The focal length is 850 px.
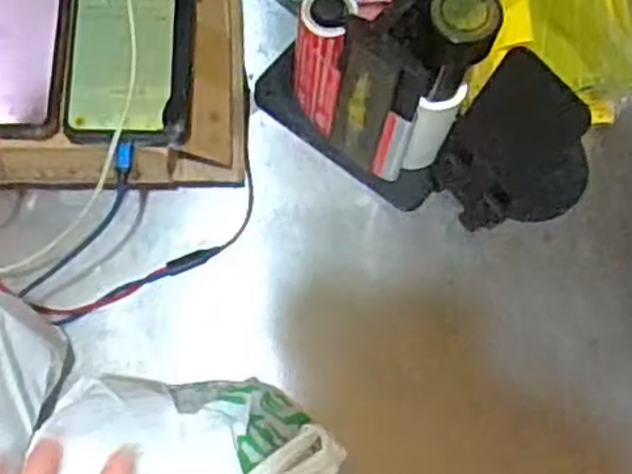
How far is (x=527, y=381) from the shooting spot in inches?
22.89

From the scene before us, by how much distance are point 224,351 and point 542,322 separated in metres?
0.22

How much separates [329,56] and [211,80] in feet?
0.26

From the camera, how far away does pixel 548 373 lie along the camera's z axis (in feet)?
1.92

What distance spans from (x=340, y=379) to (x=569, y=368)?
157mm

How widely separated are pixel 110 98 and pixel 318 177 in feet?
0.57

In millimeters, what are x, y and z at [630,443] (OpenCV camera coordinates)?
(212, 139, 579)

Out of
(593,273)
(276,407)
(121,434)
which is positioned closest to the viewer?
(121,434)

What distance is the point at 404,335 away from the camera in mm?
590

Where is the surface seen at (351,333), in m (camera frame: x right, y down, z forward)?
(0.024, 0.067, 0.589)

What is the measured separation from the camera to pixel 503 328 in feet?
1.95

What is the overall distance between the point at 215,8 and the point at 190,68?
6.1 centimetres

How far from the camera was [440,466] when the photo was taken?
21.90 inches

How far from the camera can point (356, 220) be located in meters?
0.62

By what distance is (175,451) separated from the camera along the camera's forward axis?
1.399 feet

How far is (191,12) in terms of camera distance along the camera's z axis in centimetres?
55.5

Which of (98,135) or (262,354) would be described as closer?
(98,135)

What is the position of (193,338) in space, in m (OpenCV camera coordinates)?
(-0.084, 0.069, 0.575)

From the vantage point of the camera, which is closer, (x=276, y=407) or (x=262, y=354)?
(x=276, y=407)

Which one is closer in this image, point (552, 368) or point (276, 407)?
point (276, 407)

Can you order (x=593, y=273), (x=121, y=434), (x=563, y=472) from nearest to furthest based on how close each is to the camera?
1. (x=121, y=434)
2. (x=563, y=472)
3. (x=593, y=273)

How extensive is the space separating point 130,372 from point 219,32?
9.36 inches

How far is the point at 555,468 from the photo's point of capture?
560 millimetres
